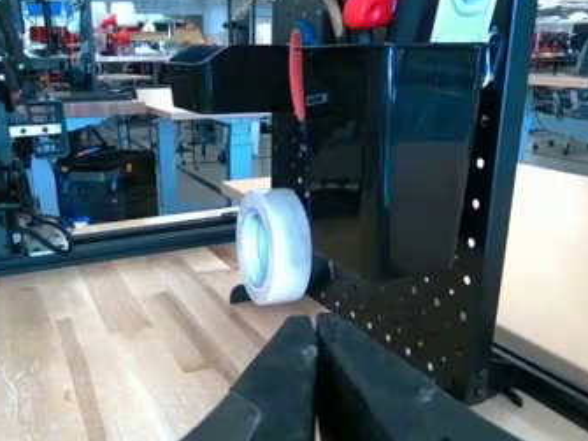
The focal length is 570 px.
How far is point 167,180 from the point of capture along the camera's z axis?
2997 mm

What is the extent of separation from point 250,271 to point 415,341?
0.209m

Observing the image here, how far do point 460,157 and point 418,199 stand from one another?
0.112 ft

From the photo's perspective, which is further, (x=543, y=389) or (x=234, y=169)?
(x=234, y=169)

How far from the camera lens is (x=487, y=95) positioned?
339 millimetres

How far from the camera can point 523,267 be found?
2.299ft

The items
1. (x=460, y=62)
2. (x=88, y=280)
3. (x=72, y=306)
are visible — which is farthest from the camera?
(x=88, y=280)

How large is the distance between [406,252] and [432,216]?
25 millimetres

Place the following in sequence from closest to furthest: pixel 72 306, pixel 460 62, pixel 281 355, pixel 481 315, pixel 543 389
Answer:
pixel 281 355 < pixel 460 62 < pixel 481 315 < pixel 543 389 < pixel 72 306

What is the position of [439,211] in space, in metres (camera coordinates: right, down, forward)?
(0.083, -0.005, 0.333)

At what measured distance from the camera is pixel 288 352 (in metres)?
0.086

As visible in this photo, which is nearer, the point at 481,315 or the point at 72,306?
the point at 481,315

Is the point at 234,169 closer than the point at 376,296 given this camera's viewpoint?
No

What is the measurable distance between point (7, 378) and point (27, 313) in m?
0.131

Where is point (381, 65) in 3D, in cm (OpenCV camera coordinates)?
(4.3, -7.7, 29.4)

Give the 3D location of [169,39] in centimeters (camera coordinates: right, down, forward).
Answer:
(-92.7, -133.0, 423.1)

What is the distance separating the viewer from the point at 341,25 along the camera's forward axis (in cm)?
30.5

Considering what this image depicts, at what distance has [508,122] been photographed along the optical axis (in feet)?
1.117

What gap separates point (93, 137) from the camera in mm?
3048

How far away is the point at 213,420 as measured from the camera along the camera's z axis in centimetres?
6.5

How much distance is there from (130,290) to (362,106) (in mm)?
418

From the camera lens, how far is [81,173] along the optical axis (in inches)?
105.54

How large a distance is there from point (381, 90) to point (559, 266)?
0.511 m
